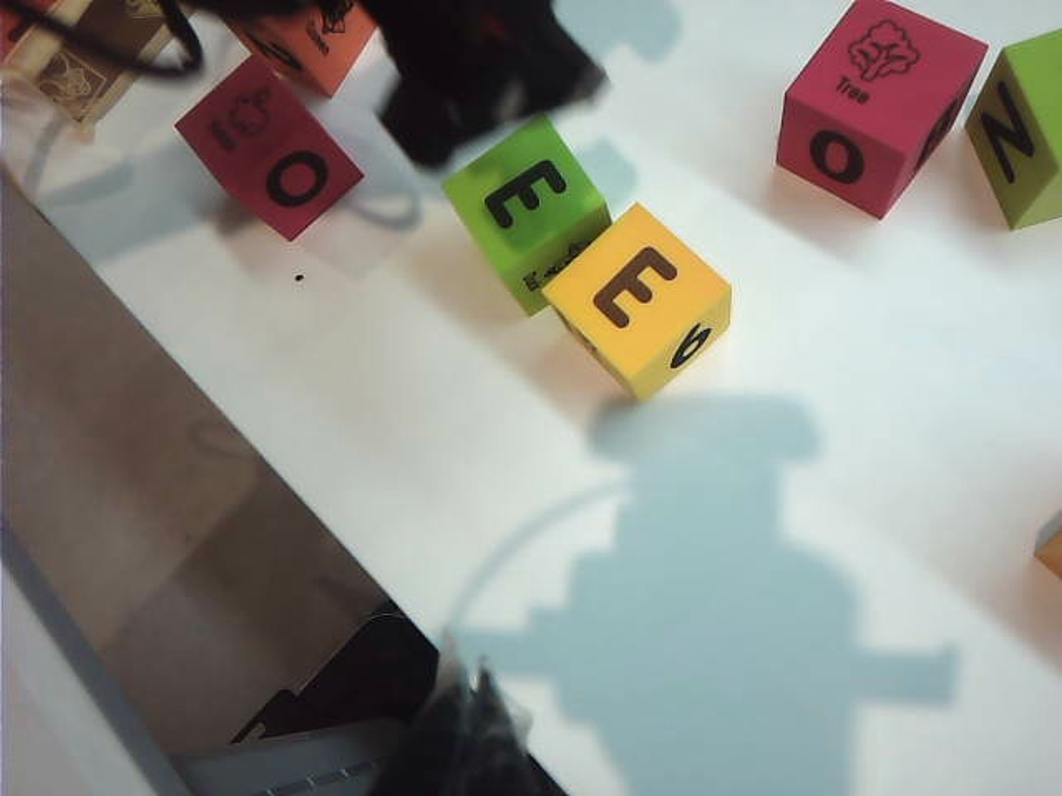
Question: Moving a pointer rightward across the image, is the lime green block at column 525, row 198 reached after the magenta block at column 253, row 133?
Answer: yes

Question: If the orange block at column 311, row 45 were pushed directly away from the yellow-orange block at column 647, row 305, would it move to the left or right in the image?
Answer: left

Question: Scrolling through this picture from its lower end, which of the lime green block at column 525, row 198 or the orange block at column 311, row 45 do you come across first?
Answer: the lime green block

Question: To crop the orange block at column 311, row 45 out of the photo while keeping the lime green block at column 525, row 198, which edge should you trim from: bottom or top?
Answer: top

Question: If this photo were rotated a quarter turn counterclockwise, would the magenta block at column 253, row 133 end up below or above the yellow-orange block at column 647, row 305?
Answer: below

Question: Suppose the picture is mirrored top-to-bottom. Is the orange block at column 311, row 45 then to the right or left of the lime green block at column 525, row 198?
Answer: left

